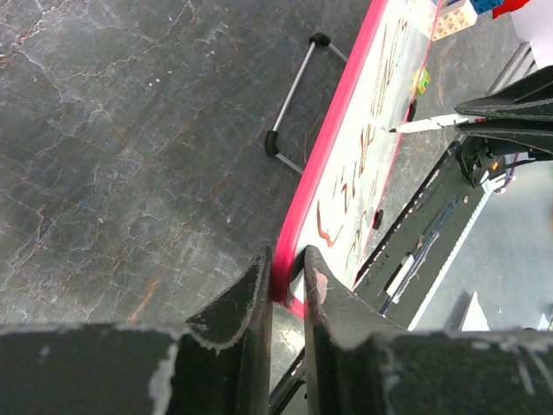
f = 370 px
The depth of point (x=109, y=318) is 11.3 in.
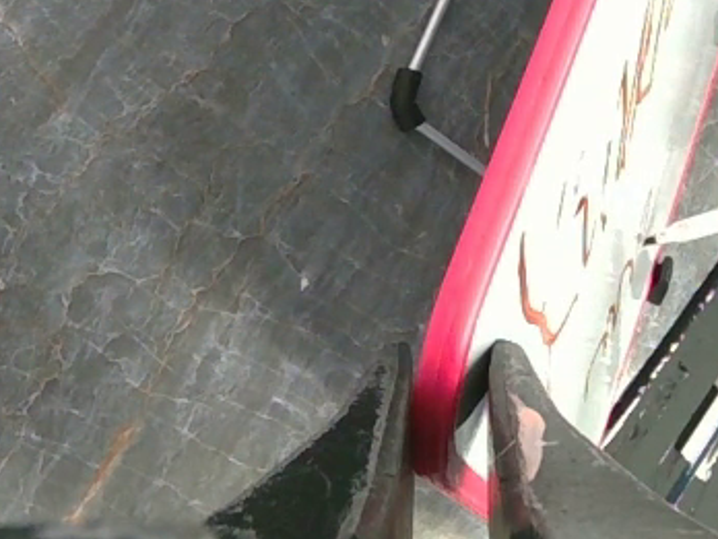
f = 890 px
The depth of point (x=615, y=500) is 3.2 in.
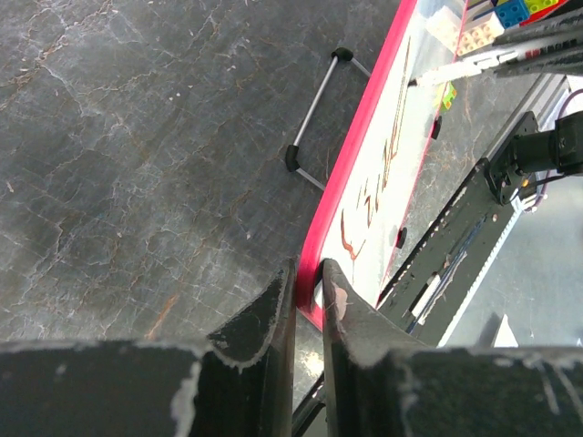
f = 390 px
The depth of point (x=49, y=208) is 10.8 in.
